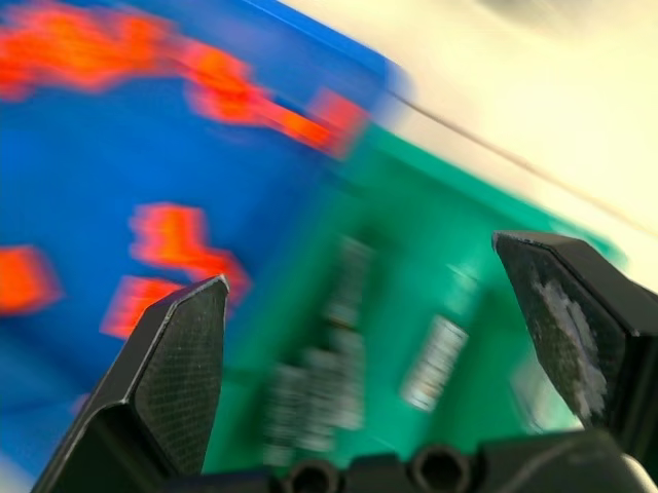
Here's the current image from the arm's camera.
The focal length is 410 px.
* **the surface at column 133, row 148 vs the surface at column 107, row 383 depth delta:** 16.8 centimetres.
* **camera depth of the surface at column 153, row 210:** 22.2 centimetres.
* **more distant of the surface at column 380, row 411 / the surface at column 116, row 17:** The surface at column 116, row 17.
